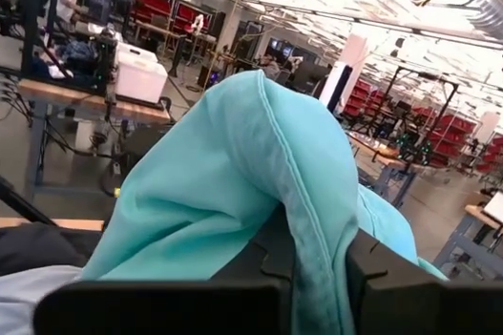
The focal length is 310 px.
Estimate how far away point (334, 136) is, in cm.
10.1
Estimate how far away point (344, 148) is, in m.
0.10
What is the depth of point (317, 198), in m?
0.08
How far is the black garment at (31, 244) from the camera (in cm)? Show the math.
Real size ~ 8.1 cm
Endpoints: (28, 224), (35, 267)
Apparent size = sqrt((35 - 28)**2 + (267 - 224)**2) = 44 px
Depth = focal length * real size / apparent size = 310 * 8.1 / 44 = 57.1 cm
